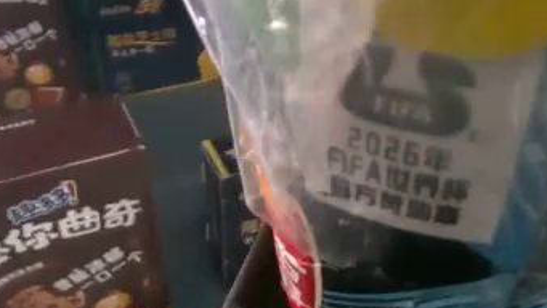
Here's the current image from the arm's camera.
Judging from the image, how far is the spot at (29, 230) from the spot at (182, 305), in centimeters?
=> About 12.8 centimeters, straight-line.
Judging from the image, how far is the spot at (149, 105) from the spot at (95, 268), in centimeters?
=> About 27.2 centimeters, straight-line.
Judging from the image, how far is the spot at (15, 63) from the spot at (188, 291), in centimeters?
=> About 22.9 centimeters, straight-line.
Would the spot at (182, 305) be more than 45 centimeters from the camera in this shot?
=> No
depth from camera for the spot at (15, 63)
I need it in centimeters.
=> Depth: 43.9 centimeters.
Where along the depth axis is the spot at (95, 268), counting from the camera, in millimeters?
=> About 275 millimeters from the camera.
